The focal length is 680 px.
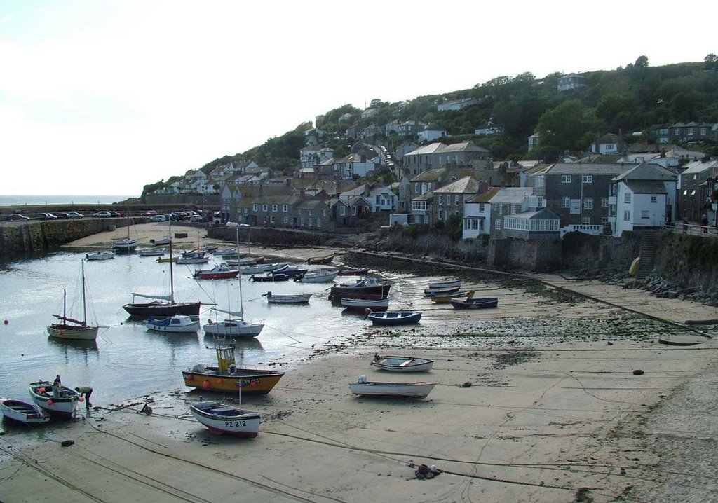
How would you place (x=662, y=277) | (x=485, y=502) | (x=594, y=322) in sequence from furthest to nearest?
(x=662, y=277) → (x=594, y=322) → (x=485, y=502)

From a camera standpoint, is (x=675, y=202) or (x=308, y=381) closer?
(x=308, y=381)

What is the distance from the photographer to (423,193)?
256ft

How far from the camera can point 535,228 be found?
2120 inches

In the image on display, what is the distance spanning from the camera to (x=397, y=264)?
63.2 metres

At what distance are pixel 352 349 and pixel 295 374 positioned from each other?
197 inches

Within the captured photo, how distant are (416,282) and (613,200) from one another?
1643cm

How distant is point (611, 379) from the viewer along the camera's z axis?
2544cm

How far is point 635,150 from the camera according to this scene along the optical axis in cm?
7875

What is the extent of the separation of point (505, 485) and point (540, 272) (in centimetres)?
3682

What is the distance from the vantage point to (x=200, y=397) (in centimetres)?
2761

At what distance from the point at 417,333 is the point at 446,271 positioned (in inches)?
815

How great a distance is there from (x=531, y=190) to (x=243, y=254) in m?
35.0

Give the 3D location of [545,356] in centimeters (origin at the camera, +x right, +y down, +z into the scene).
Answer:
(809, 459, 2959)

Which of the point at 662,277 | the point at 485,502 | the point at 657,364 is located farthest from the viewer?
the point at 662,277

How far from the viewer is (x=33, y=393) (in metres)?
26.5

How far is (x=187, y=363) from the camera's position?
34000mm

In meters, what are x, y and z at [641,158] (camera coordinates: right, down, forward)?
(26.85, -8.84, 64.75)

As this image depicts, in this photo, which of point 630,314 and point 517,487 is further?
point 630,314

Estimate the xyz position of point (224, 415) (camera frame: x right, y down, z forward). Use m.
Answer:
(-4.52, 5.51, 22.91)

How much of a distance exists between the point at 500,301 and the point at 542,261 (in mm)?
11042

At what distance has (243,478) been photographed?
62.7ft

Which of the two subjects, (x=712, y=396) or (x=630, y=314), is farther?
(x=630, y=314)
